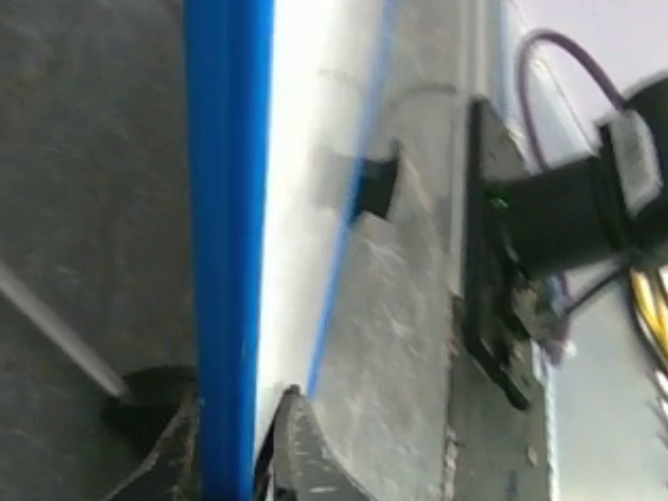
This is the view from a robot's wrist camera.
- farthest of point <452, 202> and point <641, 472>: point <641, 472>
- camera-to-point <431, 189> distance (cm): 45.3
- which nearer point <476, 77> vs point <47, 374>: point <47, 374>
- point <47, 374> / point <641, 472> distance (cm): 56.9
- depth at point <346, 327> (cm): 32.8
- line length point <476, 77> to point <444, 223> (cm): 17.1
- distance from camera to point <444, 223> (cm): 45.4
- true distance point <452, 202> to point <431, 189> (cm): 2.8
